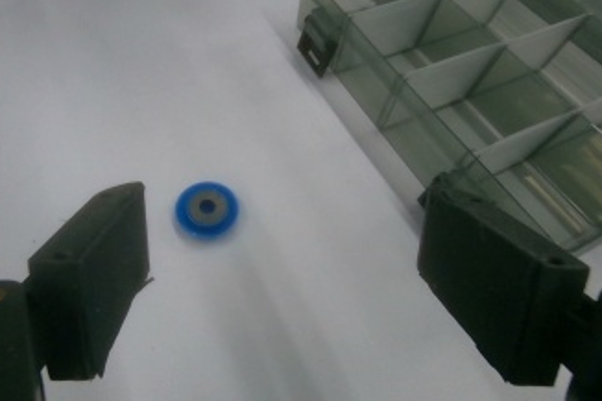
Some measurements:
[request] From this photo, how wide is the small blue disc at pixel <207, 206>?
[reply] That'd be about 2.8 cm.
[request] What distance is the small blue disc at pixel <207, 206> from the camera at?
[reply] About 18.9 cm from the camera.
